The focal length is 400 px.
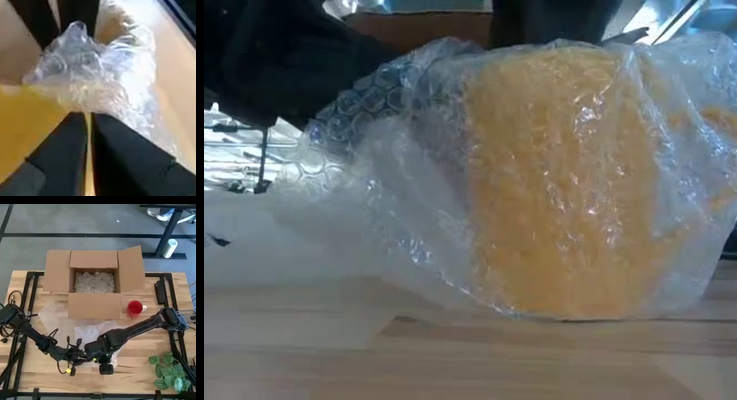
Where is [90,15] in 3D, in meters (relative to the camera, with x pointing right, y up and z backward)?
(-0.003, 0.029, -0.140)

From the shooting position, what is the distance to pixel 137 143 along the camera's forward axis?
85 mm

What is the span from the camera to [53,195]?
0.063 m

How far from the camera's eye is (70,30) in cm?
13.6

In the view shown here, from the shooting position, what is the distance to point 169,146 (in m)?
0.259

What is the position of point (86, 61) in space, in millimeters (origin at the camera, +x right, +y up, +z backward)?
(-4, 12, -129)

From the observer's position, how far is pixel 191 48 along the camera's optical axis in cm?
36.5

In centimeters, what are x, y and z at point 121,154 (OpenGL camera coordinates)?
(0.4, -1.1, -8.0)

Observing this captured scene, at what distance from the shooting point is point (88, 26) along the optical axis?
0.143 metres

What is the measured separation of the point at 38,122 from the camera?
122 mm

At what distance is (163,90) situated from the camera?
1.006 feet

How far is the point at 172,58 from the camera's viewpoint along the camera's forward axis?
0.346 m
